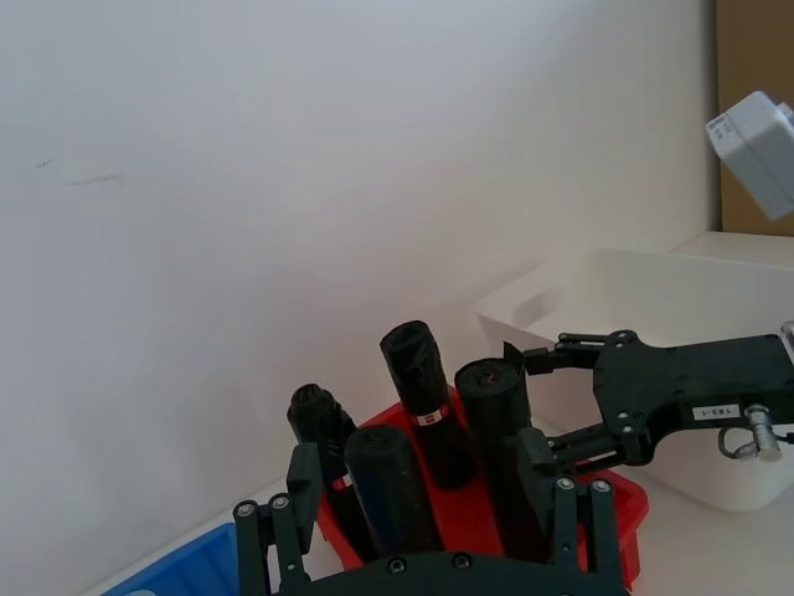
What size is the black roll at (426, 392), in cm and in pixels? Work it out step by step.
True size: about 15.6 cm
Endpoints: (401, 326), (461, 485)
Size in the image = sqrt((461 - 401)^2 + (485 - 326)^2) = 170 px
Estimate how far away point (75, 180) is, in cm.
40.4
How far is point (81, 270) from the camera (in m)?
0.42
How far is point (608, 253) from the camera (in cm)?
57.3
